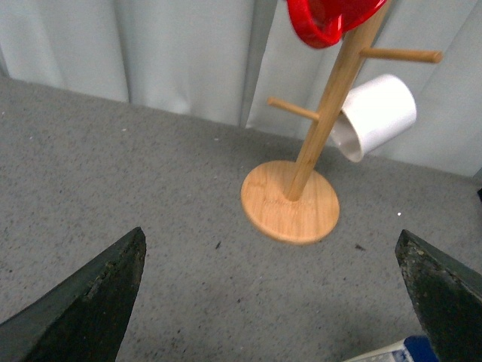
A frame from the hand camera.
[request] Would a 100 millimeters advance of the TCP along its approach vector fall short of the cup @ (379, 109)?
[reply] Yes
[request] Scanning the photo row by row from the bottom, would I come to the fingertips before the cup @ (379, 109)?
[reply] Yes
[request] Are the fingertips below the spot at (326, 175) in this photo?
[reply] Yes
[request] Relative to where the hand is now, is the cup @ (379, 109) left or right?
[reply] Right
